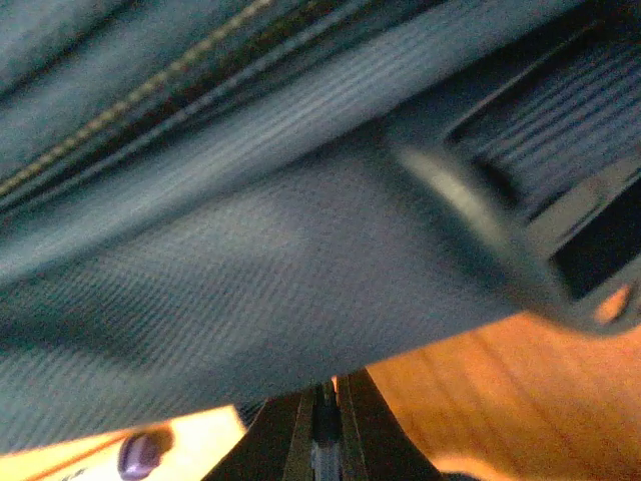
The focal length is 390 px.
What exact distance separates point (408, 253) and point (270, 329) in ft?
0.081

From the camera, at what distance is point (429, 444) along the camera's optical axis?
0.380 feet

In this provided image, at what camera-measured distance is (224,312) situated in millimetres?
60

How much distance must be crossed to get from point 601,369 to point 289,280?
102 millimetres

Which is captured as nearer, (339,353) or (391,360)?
(339,353)

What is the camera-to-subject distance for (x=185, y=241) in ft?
0.207

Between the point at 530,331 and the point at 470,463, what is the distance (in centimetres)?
4.3

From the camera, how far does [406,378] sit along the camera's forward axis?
0.376 feet

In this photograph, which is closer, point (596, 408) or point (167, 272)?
point (167, 272)

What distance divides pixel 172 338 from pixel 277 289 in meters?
0.018

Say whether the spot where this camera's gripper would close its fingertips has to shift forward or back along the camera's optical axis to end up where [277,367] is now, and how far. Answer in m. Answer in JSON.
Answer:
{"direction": "back", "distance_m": 0.034}

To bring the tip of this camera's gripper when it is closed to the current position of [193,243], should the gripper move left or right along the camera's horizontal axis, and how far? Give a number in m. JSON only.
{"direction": "left", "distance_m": 0.022}

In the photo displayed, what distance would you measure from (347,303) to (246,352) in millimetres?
17

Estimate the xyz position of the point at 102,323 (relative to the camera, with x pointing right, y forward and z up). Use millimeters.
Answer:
(-34, 60, -13)

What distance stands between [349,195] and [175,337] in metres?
0.035

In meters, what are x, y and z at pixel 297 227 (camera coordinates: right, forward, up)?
(-0.004, 0.064, 0.002)

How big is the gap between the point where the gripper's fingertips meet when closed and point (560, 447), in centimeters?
7.6

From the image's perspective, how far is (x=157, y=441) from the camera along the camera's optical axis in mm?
120

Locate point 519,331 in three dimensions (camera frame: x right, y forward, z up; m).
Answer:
(0.056, 0.111, -0.026)

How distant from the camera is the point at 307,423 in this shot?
0.235ft

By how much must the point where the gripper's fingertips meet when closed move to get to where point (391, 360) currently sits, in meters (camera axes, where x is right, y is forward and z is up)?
(0.019, 0.019, -0.001)

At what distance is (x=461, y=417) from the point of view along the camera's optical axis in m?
0.114

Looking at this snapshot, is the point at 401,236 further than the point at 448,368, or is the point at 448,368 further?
the point at 448,368

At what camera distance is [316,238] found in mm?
64

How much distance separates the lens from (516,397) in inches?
4.43
